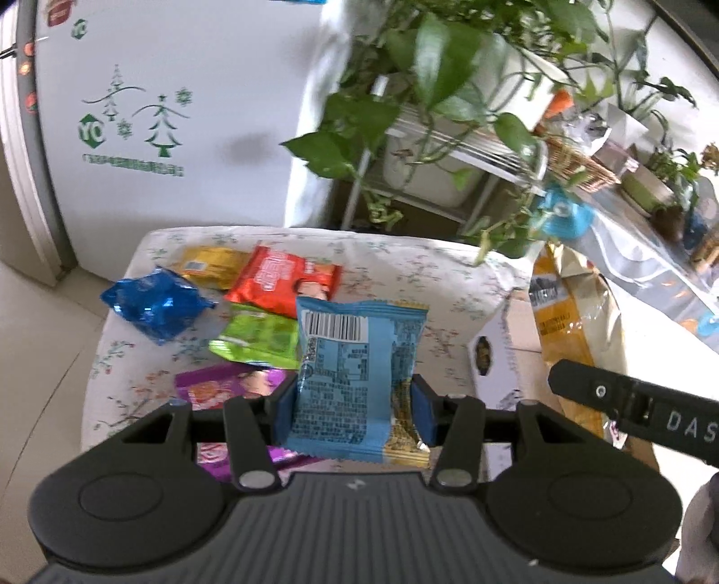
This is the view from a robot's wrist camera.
The distance between the camera and the spot at (425, 68) comes out to 9in.
Comparing the spot at (540, 165) and the spot at (613, 207), the smaller distance from the camera belongs to the spot at (540, 165).
Measured from the camera, the spot at (256, 43) is 10in away.
The spot at (152, 407) lies at a distance from the spot at (256, 43) of about 14in.
The depth of the spot at (574, 305) is 5in.
The distance from the camera to the spot at (449, 357) is 13in.
A straight line from the spot at (574, 305) to the spot at (540, 165) would be 13in long.
The range from the camera to the spot at (152, 407) is 9in.
